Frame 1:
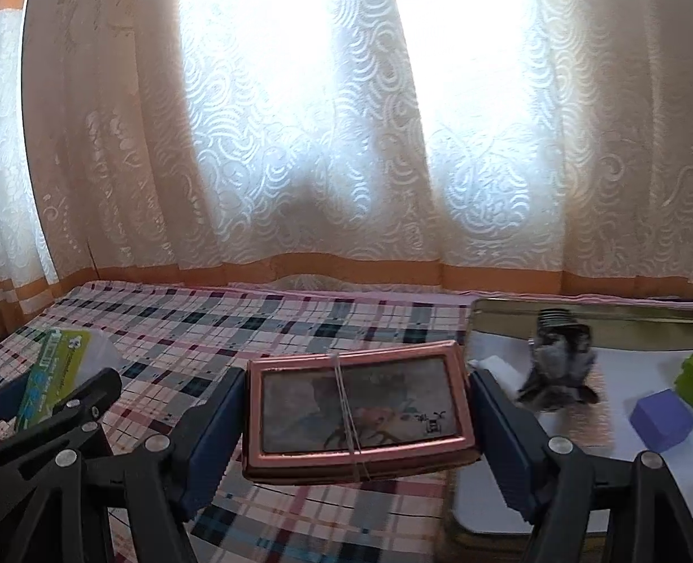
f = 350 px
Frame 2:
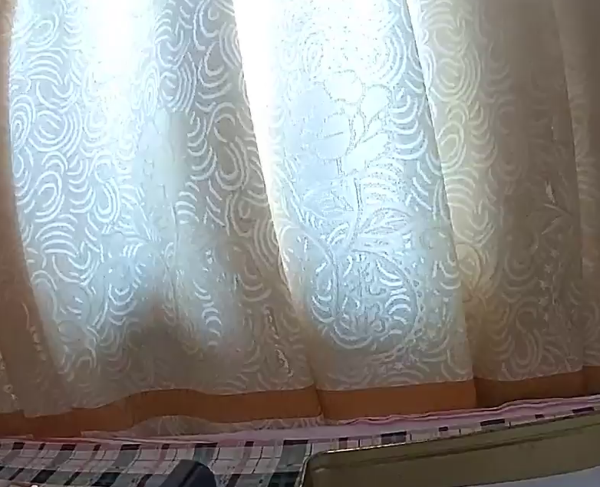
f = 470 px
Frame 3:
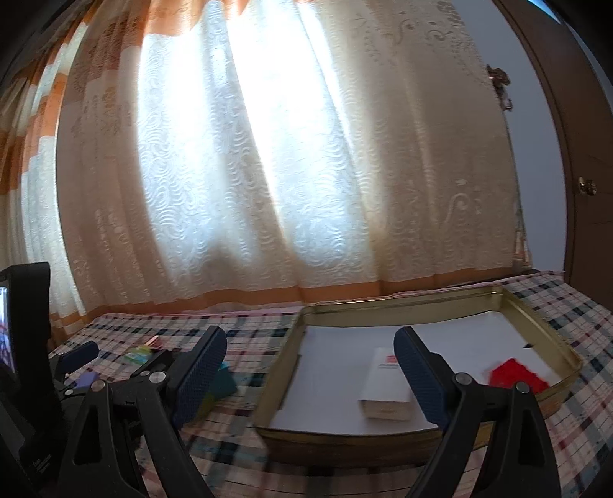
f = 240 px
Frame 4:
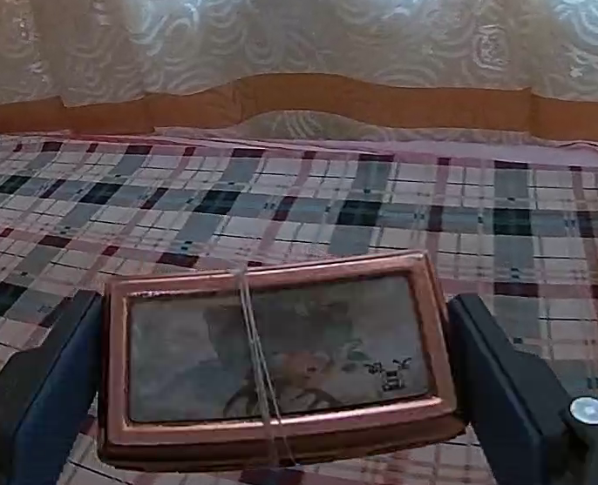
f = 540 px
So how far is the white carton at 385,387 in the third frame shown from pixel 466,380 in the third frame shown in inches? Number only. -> 5.1
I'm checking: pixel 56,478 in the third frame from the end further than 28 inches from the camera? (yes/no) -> No.
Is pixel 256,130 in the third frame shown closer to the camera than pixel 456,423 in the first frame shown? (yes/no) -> No.
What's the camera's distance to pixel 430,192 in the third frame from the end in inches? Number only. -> 14.4
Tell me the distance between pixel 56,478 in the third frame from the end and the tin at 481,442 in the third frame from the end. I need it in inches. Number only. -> 15.3
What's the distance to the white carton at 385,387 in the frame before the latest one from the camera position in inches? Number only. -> 6.8
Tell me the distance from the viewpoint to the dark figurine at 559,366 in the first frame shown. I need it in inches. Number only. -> 5.2
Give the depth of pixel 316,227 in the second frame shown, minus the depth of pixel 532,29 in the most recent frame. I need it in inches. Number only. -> 3.9
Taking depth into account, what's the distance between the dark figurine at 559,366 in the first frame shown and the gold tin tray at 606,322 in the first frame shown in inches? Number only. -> 6.3
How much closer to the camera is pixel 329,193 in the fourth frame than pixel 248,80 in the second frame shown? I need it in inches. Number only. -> 2.9
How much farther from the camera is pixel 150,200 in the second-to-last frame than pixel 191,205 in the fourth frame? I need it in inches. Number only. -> 2.3
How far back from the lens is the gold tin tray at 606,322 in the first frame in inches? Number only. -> 9.1
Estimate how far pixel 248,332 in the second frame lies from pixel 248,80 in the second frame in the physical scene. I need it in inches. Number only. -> 8.6
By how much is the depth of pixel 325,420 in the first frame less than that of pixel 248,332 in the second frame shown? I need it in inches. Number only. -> 12.3
